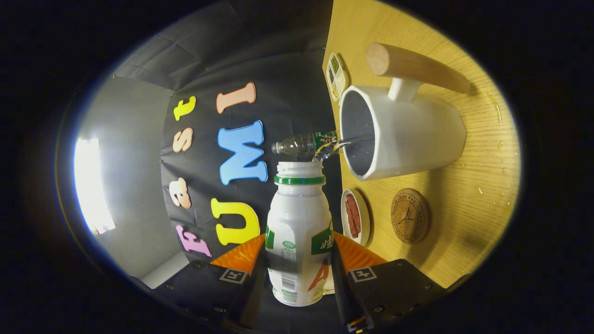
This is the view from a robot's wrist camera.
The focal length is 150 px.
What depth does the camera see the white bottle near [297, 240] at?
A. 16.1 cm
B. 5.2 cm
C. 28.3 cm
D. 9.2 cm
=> D. 9.2 cm
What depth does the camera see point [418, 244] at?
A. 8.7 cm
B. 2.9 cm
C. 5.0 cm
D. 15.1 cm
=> D. 15.1 cm
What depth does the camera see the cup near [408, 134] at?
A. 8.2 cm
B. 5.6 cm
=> A. 8.2 cm
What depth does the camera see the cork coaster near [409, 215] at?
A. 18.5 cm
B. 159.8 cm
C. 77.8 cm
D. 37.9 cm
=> A. 18.5 cm
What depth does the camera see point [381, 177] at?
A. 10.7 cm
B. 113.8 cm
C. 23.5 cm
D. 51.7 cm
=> A. 10.7 cm
